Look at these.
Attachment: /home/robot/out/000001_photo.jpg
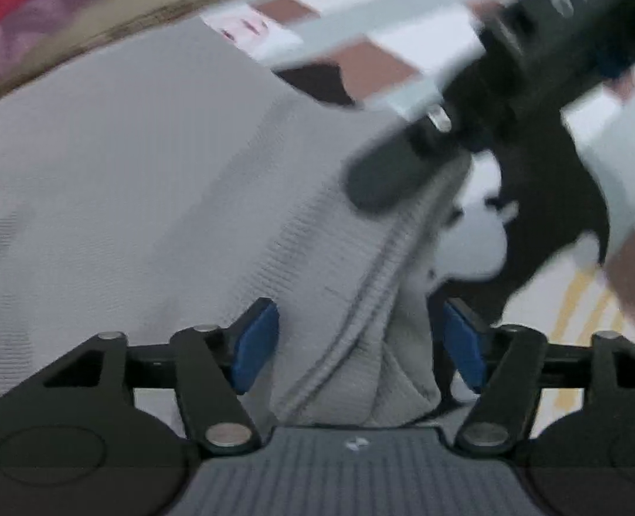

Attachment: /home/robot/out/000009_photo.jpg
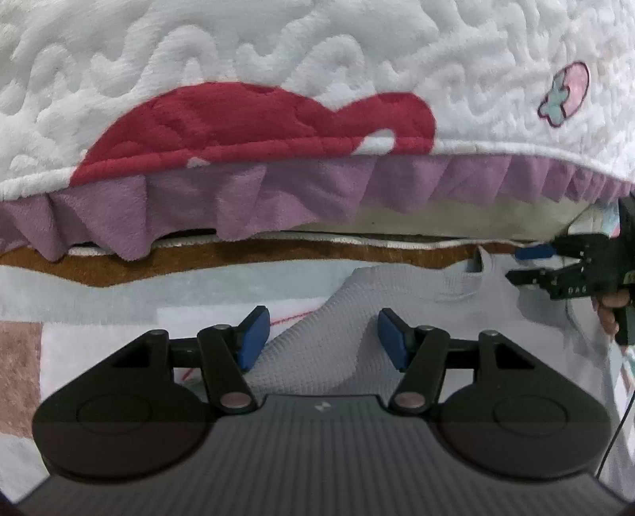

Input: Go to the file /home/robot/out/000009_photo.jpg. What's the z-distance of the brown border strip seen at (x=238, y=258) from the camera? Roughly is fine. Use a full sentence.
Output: The distance from the camera to the brown border strip seen at (x=238, y=258) is 18cm.
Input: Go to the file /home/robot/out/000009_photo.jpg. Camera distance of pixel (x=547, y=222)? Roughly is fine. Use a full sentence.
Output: Pixel (x=547, y=222) appears at a camera distance of 35cm.
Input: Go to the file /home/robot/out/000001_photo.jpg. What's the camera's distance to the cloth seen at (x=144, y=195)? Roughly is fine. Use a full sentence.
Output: The estimated depth of the cloth seen at (x=144, y=195) from the camera is 25cm.
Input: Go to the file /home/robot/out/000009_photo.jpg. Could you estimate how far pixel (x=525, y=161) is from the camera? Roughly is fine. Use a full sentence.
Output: The estimated depth of pixel (x=525, y=161) from the camera is 19cm.
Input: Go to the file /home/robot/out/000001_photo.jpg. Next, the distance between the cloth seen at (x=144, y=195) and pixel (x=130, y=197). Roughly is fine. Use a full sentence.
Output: distance from the cloth seen at (x=144, y=195) to pixel (x=130, y=197) is roughly 1cm
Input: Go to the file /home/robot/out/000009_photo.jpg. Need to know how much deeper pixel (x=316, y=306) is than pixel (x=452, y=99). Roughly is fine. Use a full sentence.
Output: The difference in camera distance, pixel (x=316, y=306) minus pixel (x=452, y=99), is 4cm.
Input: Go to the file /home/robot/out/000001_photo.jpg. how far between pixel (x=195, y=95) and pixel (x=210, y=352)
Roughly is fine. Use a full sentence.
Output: The vector from pixel (x=195, y=95) to pixel (x=210, y=352) has a length of 26cm.
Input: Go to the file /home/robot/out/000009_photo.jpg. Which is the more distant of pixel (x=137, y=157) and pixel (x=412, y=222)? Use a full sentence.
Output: Checking pixel (x=137, y=157) against pixel (x=412, y=222), the farther from the camera turns out to be pixel (x=412, y=222).
